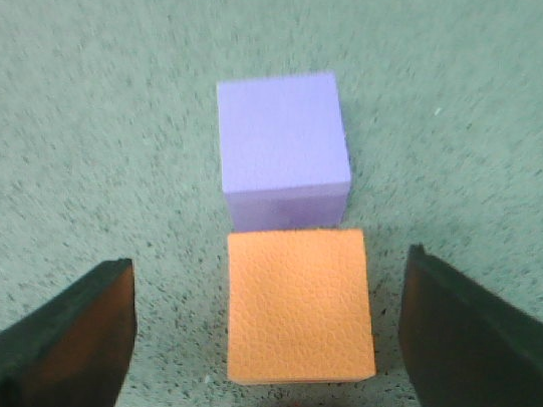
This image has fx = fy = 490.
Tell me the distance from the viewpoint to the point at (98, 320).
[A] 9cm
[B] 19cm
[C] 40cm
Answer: A
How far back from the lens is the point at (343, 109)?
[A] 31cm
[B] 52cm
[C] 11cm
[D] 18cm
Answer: A
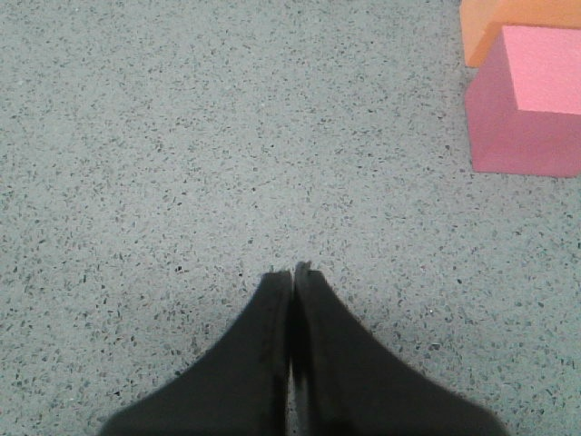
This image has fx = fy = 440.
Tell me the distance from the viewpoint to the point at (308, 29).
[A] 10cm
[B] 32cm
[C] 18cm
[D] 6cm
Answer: B
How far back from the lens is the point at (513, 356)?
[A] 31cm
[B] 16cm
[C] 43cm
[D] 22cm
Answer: D
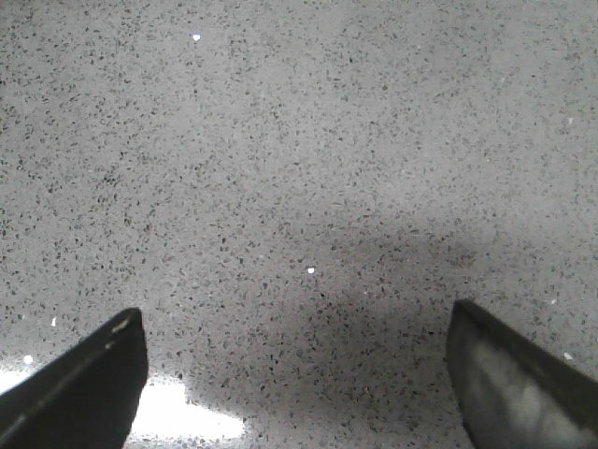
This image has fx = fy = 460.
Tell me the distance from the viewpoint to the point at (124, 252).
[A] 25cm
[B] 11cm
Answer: A
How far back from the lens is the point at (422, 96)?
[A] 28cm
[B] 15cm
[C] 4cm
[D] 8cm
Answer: A
